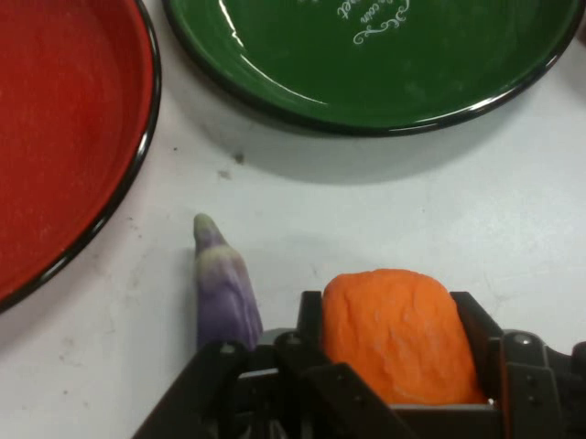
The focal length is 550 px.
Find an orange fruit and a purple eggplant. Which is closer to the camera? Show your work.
Orange fruit: pixel (396, 334), depth ≈ 15.0 cm
Purple eggplant: pixel (222, 289), depth ≈ 21.5 cm
Comparison: 15.0 < 21.5
Closer to the camera: orange fruit
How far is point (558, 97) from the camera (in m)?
0.29
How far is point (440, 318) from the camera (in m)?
0.16
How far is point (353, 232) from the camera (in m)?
0.26
